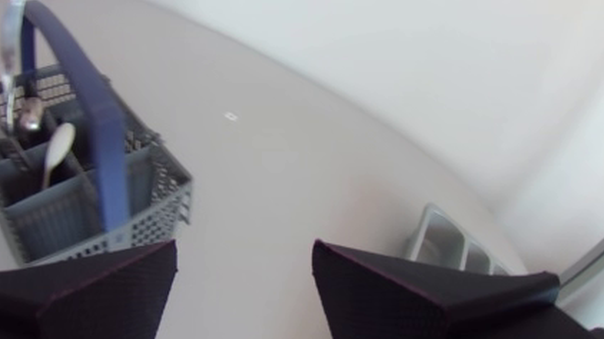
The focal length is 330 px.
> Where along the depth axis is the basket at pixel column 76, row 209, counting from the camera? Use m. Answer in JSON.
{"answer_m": 0.219}
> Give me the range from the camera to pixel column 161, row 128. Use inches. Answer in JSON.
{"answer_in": 17.1}
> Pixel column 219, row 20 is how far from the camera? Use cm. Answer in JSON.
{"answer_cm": 72.5}
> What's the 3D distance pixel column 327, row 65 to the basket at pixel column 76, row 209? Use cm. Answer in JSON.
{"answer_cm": 60.7}
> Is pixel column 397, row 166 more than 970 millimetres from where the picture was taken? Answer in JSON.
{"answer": false}
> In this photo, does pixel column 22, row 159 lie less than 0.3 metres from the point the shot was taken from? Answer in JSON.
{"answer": true}
